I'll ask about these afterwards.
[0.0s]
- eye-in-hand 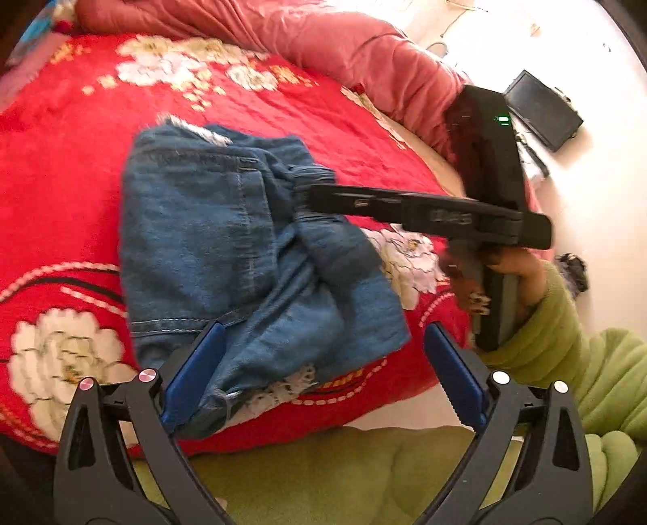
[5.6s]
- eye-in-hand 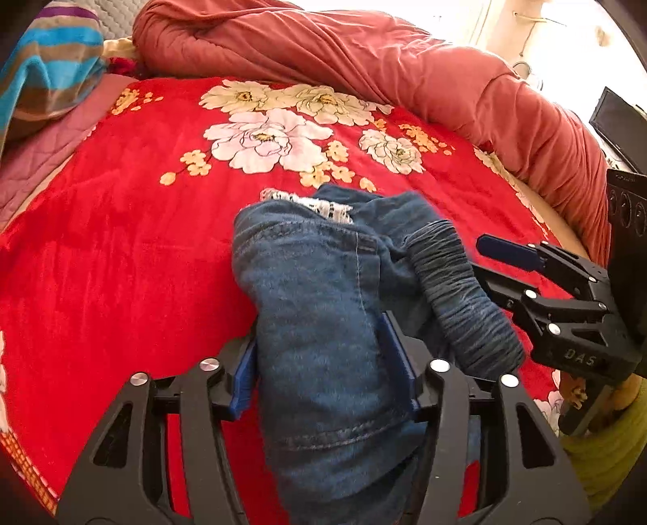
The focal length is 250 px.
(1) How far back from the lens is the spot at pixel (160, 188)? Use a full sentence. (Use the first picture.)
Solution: The distance between the lens and the spot at pixel (160, 188) is 4.6 in.
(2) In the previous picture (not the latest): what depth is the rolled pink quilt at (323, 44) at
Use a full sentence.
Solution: The rolled pink quilt at (323, 44) appears at a camera distance of 18.7 in.
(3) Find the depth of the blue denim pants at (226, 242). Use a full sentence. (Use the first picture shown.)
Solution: The camera sees the blue denim pants at (226, 242) at a depth of 5.0 in.
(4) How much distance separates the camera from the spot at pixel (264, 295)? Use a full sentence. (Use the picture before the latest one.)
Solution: The spot at pixel (264, 295) is at a depth of 5.3 in.
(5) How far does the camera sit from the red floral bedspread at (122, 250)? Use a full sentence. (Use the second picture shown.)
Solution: Relative to the camera, the red floral bedspread at (122, 250) sits at a depth of 5.7 in.
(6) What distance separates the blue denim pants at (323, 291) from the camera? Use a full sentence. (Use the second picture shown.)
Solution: The blue denim pants at (323, 291) have a depth from the camera of 4.3 in.
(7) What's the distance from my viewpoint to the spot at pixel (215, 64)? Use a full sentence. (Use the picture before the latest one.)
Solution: Measured from the camera, the spot at pixel (215, 64) is 12.9 in away.
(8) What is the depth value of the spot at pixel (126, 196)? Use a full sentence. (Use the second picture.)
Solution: Seen from the camera, the spot at pixel (126, 196) lies at a depth of 6.8 in.
